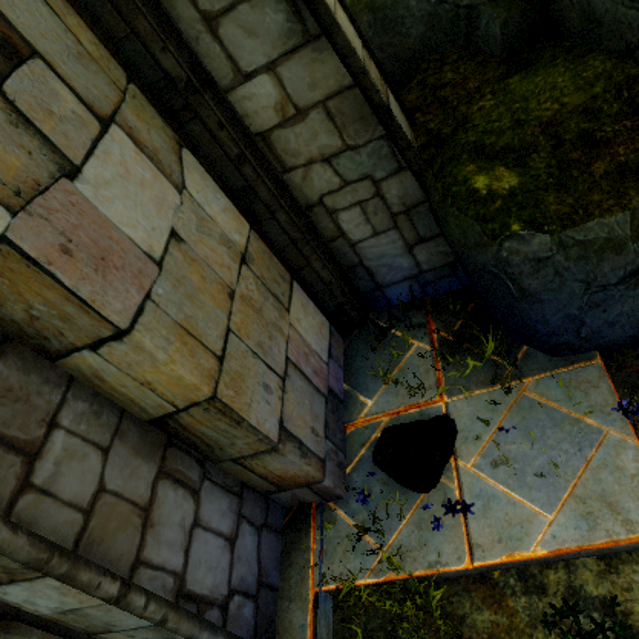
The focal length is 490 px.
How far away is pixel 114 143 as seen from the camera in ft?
8.49

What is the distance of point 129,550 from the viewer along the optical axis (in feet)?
8.42

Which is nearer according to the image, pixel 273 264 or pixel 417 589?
pixel 417 589

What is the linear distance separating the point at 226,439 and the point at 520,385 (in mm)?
2087

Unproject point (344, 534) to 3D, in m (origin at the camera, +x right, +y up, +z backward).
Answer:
(0.19, -1.52, -3.57)

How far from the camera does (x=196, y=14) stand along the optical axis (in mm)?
2791

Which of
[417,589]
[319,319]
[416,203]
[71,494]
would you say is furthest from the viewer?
[319,319]

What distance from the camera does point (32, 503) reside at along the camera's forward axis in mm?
2222

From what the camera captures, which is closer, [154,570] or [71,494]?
[71,494]

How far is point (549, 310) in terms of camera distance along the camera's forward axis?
316cm

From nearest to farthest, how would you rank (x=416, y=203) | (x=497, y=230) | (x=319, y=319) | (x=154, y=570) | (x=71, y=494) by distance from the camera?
(x=71, y=494) < (x=154, y=570) < (x=497, y=230) < (x=416, y=203) < (x=319, y=319)

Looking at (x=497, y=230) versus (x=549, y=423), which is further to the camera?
(x=549, y=423)

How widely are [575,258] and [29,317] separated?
293cm

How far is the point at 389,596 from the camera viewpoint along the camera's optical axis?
3312 millimetres

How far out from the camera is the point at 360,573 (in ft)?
11.0

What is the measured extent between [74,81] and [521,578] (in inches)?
146

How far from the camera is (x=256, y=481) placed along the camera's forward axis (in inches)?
138

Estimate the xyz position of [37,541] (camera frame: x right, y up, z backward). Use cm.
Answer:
(-114, -90, -215)

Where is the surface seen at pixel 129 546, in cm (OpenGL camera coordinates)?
(-93, -111, -257)

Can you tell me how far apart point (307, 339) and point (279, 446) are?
1048 mm

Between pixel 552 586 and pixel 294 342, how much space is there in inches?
89.1

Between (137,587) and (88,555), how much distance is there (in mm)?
304

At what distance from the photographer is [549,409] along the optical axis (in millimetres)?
3292
